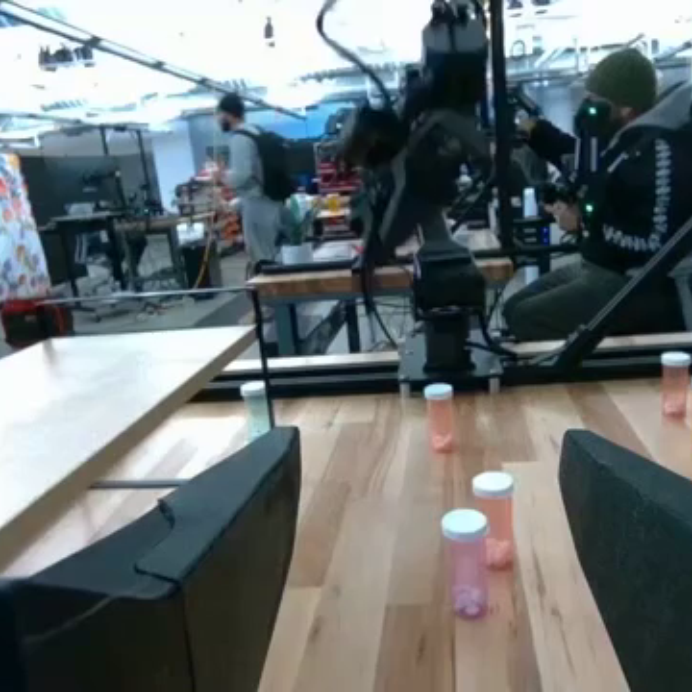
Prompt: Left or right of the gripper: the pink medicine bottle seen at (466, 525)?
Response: That's right.

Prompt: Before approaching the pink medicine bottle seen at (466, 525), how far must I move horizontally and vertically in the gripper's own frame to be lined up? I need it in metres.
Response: Go 0.035 m right and 0.162 m down.

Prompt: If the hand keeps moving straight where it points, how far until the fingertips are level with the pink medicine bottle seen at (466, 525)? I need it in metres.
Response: The pink medicine bottle seen at (466, 525): 0.207 m.

